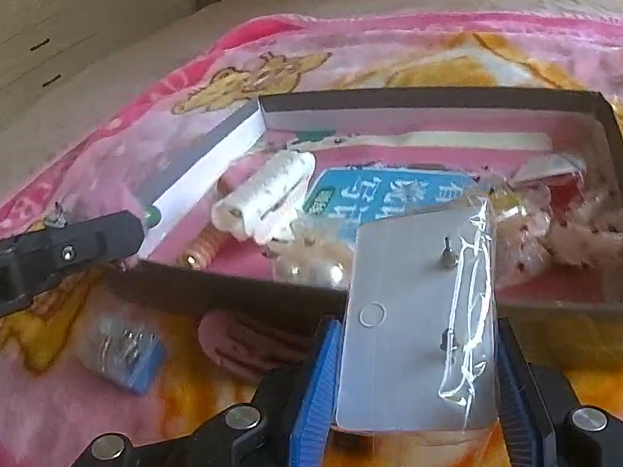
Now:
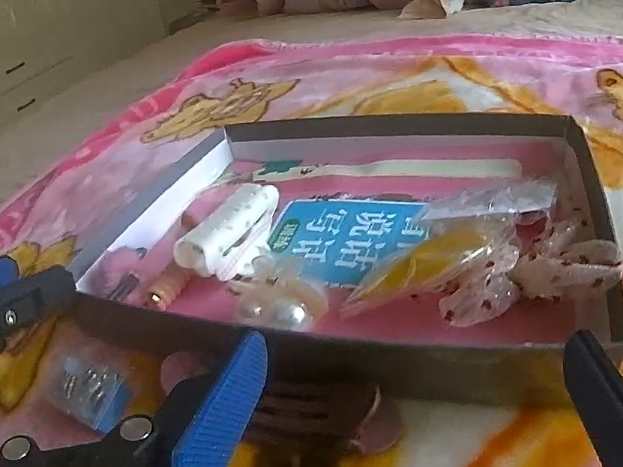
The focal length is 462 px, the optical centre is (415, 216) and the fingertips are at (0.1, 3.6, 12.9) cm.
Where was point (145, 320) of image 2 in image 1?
[182, 281]
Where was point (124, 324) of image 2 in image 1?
[160, 285]
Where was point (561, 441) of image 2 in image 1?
[589, 399]
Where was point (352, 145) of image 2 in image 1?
[385, 116]
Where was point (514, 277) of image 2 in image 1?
[546, 243]
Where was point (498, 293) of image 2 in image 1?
[531, 257]
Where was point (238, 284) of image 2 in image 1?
[276, 246]
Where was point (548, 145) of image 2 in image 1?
[577, 120]
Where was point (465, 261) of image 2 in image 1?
[501, 222]
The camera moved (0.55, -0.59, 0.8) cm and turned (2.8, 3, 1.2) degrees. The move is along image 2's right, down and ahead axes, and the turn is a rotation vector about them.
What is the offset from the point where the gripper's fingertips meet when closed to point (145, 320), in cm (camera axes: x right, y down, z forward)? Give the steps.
In image 1: (182, 281)
Lens distortion: too large to triangulate
Depth by eye ≈ 18.9 cm
Right of the camera ≈ -12.9 cm
Down from the camera ≈ 5.0 cm
Offset = (right, down, depth) − fingertips = (-12.9, 5.0, 18.9) − (0.1, 3.6, 12.9) = (-13.0, 1.4, 6.0) cm
Would closing now pinch that exact spot? no
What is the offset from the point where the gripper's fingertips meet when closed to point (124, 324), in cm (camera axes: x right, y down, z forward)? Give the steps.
In image 1: (160, 285)
Lens distortion: too large to triangulate
Depth by eye ≈ 19.8 cm
Right of the camera ≈ -14.9 cm
Down from the camera ≈ 5.6 cm
Offset = (right, down, depth) − fingertips = (-14.9, 5.6, 19.8) − (0.1, 3.6, 12.9) = (-15.0, 2.0, 6.9) cm
Would closing now pinch that exact spot? no
